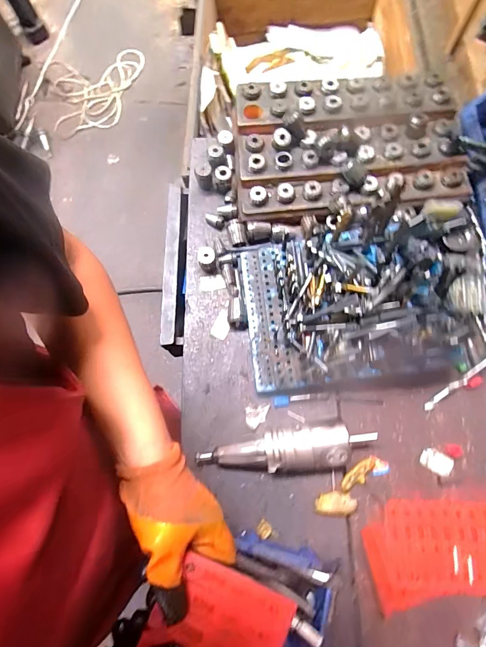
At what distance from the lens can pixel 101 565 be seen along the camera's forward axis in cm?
32.4

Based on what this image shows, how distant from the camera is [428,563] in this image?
0.439 meters

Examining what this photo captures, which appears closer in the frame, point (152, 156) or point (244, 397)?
point (244, 397)

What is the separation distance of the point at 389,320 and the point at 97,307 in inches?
14.75

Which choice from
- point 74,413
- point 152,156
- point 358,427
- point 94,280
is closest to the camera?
point 74,413

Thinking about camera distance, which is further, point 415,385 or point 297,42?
point 297,42

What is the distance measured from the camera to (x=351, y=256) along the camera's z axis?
21.41 inches

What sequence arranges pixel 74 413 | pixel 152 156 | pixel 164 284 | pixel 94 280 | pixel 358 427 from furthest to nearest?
pixel 152 156
pixel 164 284
pixel 358 427
pixel 94 280
pixel 74 413

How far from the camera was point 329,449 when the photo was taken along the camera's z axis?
46.4 cm

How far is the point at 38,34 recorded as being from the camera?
1946 mm

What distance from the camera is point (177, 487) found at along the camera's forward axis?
1.008ft

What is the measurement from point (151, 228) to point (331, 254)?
122.3 cm

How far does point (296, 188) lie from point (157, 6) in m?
2.249

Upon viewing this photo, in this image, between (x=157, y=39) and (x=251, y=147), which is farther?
(x=157, y=39)

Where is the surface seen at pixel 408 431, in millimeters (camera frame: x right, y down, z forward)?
(247, 162, 516)

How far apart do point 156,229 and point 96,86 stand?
0.944 m

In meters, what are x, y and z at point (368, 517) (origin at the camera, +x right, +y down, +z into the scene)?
(0.172, 0.265, 0.472)

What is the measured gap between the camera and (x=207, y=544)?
325mm

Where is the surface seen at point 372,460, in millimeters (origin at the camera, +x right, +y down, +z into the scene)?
(190, 202, 508)

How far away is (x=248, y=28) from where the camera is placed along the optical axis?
1304mm

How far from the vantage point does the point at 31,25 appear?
1937 mm

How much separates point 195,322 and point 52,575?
1.249 feet

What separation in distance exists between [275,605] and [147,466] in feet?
0.559
